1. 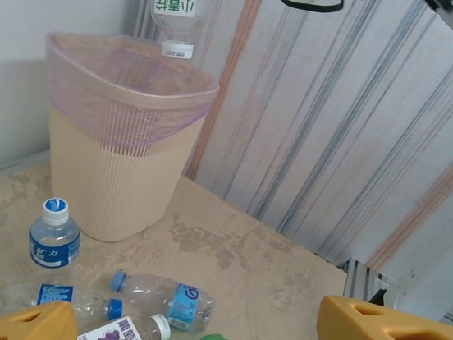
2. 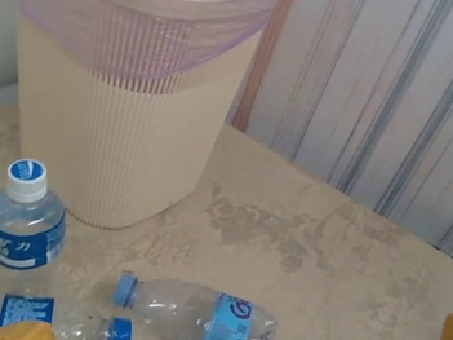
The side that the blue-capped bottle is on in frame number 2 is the left.
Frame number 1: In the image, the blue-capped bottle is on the left.
